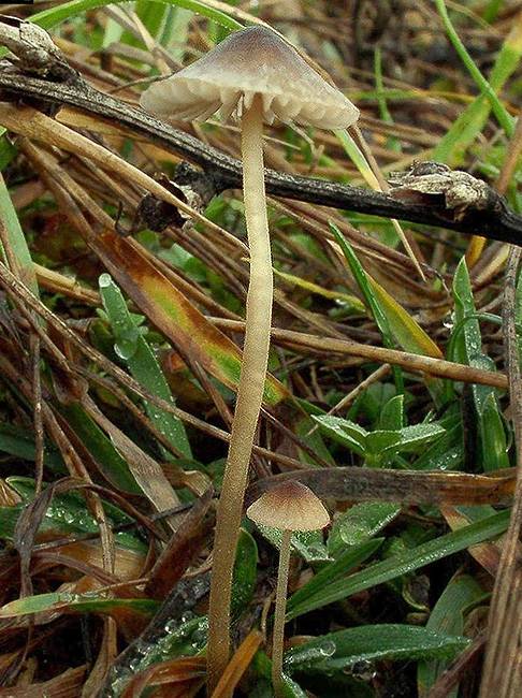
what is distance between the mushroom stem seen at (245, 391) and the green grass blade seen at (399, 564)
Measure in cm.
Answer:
3.4 centimeters
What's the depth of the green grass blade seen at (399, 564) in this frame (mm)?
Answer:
167 millimeters
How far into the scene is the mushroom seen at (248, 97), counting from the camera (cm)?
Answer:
14.3 centimeters
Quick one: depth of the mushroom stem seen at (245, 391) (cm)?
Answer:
14.7 centimeters
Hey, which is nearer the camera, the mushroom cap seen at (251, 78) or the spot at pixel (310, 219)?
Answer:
The mushroom cap seen at (251, 78)
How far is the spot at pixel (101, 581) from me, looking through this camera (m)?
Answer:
0.166 meters
